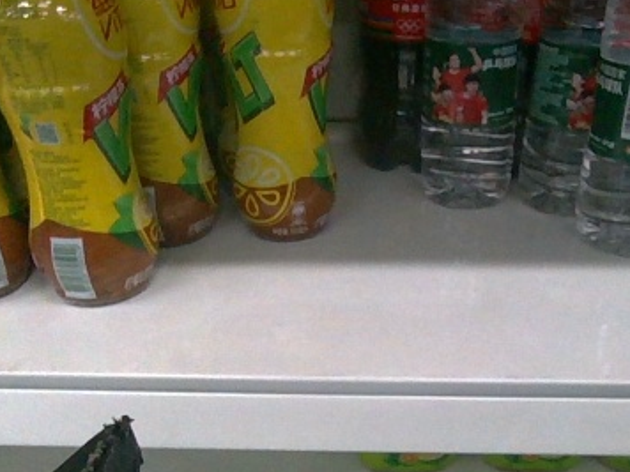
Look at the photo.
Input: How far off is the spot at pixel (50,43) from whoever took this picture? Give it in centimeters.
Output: I'd estimate 33.0 centimeters.
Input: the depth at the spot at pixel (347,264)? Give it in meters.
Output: About 0.434 meters.
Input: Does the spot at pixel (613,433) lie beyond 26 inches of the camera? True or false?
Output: false
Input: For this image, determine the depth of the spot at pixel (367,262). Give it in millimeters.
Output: Roughly 433 millimeters.
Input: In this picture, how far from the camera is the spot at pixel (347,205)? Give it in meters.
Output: That's 0.511 meters.
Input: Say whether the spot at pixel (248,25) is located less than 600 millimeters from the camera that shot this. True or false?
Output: true
